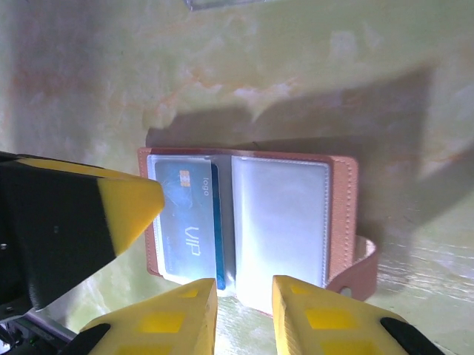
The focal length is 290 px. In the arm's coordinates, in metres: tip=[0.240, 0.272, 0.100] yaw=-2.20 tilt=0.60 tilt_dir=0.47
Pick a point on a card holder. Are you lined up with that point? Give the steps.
Card holder: pixel (289, 203)
Going straight down, the gripper lands at: (312, 225)
Gap right in the image: about -0.013 m
Gap up in the image: about 0.010 m
Image right, in the arm's axes = (cos(yaw), sin(yaw)) = (cos(-2.20), sin(-2.20)) = (-0.589, -0.808)
Image up, in the arm's axes = (-sin(yaw), cos(yaw)) = (0.808, -0.589)
Move = gap right * image right + gap up * image up = -0.013 * (-0.589, -0.808) + 0.010 * (0.808, -0.589) = (0.016, 0.005) m
New position = tip + move = (0.240, 0.272) + (0.016, 0.005) = (0.256, 0.277) m
Length of the move = sqrt(0.016^2 + 0.005^2) = 0.017 m
Lined up (within 0.02 m)? 0.017 < 0.02, so yes
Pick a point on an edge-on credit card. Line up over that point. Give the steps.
Edge-on credit card: pixel (189, 227)
Going straight down, the gripper lands at: (312, 225)
Gap right in the image: about -0.084 m
Gap up in the image: about -0.014 m
Image right, in the arm's axes = (cos(yaw), sin(yaw)) = (cos(-2.20), sin(-2.20)) = (-0.589, -0.808)
Image up, in the arm's axes = (-sin(yaw), cos(yaw)) = (0.808, -0.589)
Move = gap right * image right + gap up * image up = -0.084 * (-0.589, -0.808) + (-0.014) * (0.808, -0.589) = (0.038, 0.076) m
New position = tip + move = (0.240, 0.272) + (0.038, 0.076) = (0.278, 0.348) m
Length of the move = sqrt(0.038^2 + 0.076^2) = 0.085 m
Already lined up (within 0.02 m)? 0.085 >= 0.02, so no
